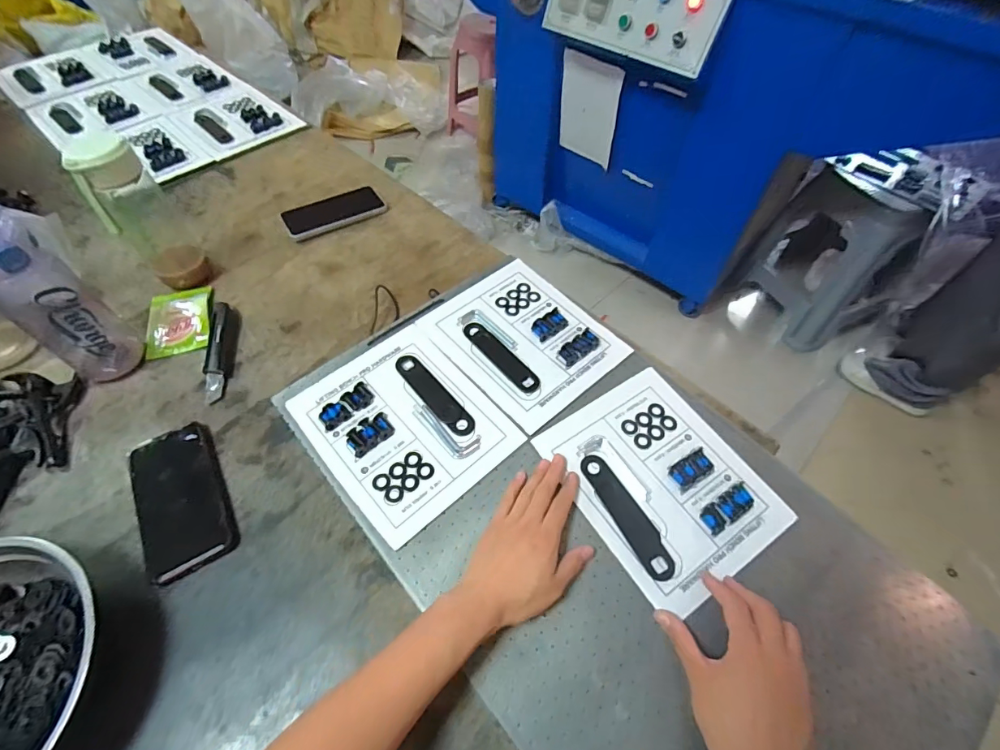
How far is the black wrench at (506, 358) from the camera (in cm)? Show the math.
Edge pixels: (467, 324), (536, 391)
Actual span parallel to the image plane: about 12.4 cm
Span in the image = sqrt((536 - 467)^2 + (391 - 324)^2) = 96 px
Focal length: about 450 px
Distance = focal length * actual span / span in the image = 450 * 12.4 / 96 = 58.1 cm
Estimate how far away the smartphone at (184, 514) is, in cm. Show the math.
Edge pixels: (159, 435), (198, 569)
Actual span parallel to the image plane: about 14.6 cm
Span in the image = sqrt((198 - 159)^2 + (569 - 435)^2) = 140 px
Distance = focal length * actual span / span in the image = 450 * 14.6 / 140 = 46.9 cm
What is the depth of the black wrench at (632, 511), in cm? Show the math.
Edge pixels: (589, 455), (670, 579)
Actual span parallel to the image plane: about 15.5 cm
Span in the image = sqrt((670 - 589)^2 + (579 - 455)^2) = 148 px
Distance = focal length * actual span / span in the image = 450 * 15.5 / 148 = 47.1 cm
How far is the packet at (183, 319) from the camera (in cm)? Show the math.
Edge pixels: (212, 288), (146, 360)
Actual span parallel to the image plane: about 13.4 cm
Span in the image = sqrt((212 - 146)^2 + (360 - 288)^2) = 98 px
Distance = focal length * actual span / span in the image = 450 * 13.4 / 98 = 61.5 cm
